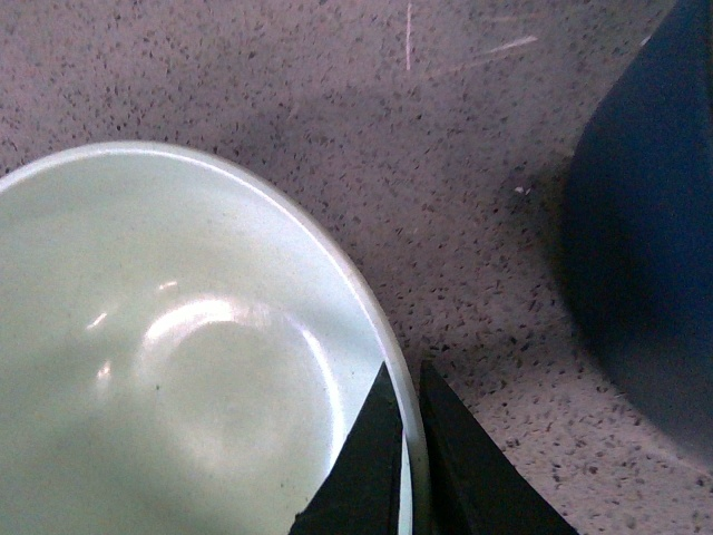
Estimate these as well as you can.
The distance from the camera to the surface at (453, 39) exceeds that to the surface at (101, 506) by 3.0 cm.
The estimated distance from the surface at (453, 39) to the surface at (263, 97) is 7.4 cm.
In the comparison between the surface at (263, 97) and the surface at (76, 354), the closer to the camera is the surface at (76, 354).
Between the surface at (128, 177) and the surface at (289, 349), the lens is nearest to the surface at (128, 177).
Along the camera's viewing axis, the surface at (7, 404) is 12.6 cm out.
